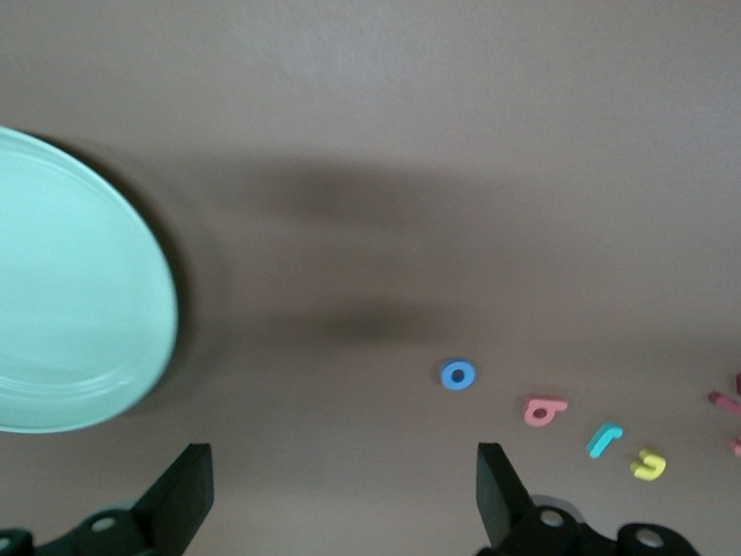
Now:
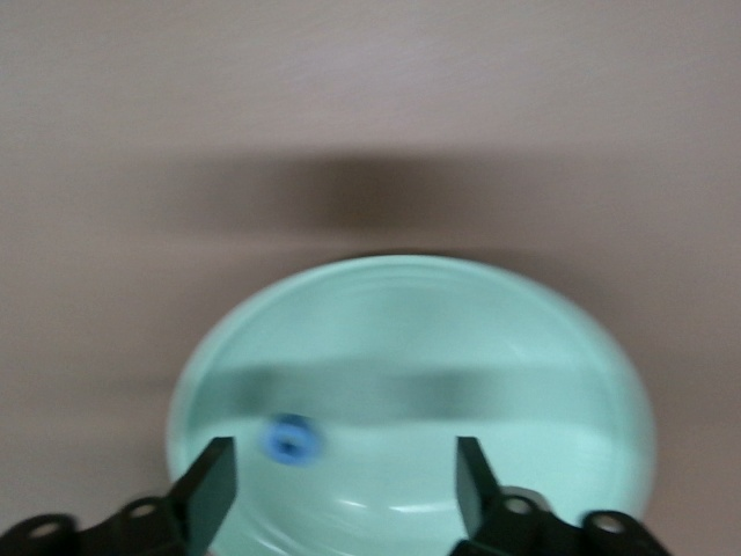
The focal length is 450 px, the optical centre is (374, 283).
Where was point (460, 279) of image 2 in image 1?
[53, 159]
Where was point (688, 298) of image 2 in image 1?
[237, 197]
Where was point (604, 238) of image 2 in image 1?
[171, 146]
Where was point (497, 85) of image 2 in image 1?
[75, 24]
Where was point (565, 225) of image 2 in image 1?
[141, 133]
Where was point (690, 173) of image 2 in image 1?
[221, 106]
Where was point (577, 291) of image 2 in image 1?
[158, 183]
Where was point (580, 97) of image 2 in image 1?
[136, 43]
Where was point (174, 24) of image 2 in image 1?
out of view
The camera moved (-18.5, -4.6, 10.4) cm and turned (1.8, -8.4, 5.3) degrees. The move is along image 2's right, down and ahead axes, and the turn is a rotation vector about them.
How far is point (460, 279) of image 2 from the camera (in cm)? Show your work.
In image 1: (53, 159)
Lens distortion: small
Without the rotation = (53, 159) rotated by (-1.8, 8.4, -5.3) degrees = (137, 209)
Parallax in x = 137 - 460 = -323 px
Pixels from centre = 137 - 374 = -237 px
Depth = (focal length * move right - pixels from centre * move ahead) / parallax = (450 * (-18.5) - (-237) * 10.4) / (-323) = (-8325 - (-2464.8)) / (-323) = -5860.2 / (-323) = 18.1 cm
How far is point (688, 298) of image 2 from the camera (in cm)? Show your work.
In image 1: (237, 197)
Lens distortion: small
Without the rotation = (237, 197) rotated by (-1.8, 8.4, -5.3) degrees = (301, 224)
Parallax in x = 301 - 688 = -387 px
Pixels from centre = 301 - 374 = -73 px
Depth = (focal length * move right - pixels from centre * move ahead) / parallax = (450 * (-18.5) - (-73) * 10.4) / (-387) = (-8325 - (-759.2)) / (-387) = -7565.8 / (-387) = 19.5 cm
